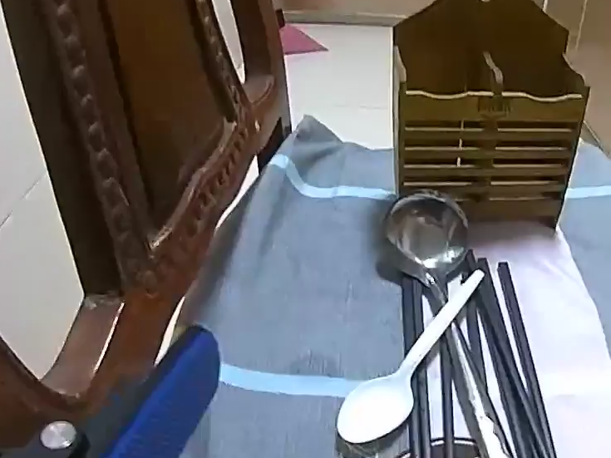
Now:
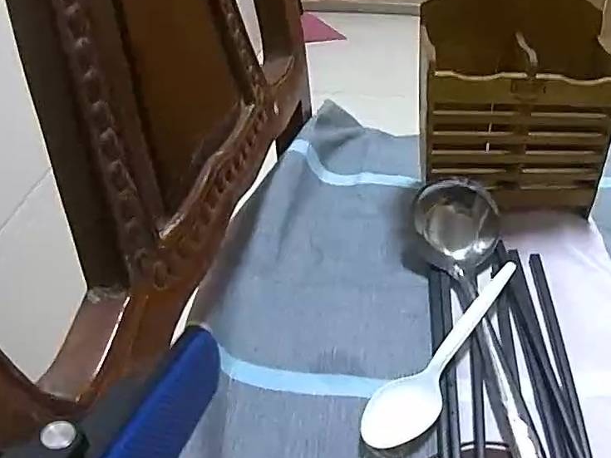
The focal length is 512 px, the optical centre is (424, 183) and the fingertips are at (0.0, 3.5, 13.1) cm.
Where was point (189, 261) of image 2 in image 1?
[177, 271]
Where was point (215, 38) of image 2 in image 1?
[199, 61]
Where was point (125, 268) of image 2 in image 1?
[119, 276]
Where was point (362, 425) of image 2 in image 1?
[338, 422]
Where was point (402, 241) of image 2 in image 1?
[376, 251]
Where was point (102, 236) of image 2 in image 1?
[98, 247]
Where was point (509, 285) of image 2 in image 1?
[477, 291]
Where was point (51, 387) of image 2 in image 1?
[54, 385]
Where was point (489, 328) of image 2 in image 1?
[458, 332]
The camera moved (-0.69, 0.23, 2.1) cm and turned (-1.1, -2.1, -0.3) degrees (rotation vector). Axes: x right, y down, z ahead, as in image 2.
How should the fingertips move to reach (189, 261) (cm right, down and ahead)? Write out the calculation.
In image 1: (177, 271)
Lens distortion: too large to triangulate
Estimated depth ≈ 24.6 cm
Right of the camera ≈ -12.3 cm
Down from the camera ≈ 4.1 cm
From the fingertips = (right, down, depth) − fingertips = (-12.3, 4.1, 24.6) − (0.0, 3.5, 13.1) = (-12.3, 0.6, 11.5) cm
Between the fingers? no
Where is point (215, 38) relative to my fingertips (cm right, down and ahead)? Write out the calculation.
In image 1: (199, 61)
Lens distortion: too large to triangulate
Estimated depth ≈ 29.2 cm
Right of the camera ≈ -13.1 cm
Down from the camera ≈ -9.1 cm
From the fingertips = (right, down, depth) − fingertips = (-13.1, -9.1, 29.2) − (0.0, 3.5, 13.1) = (-13.1, -12.6, 16.1) cm
Between the fingers? no
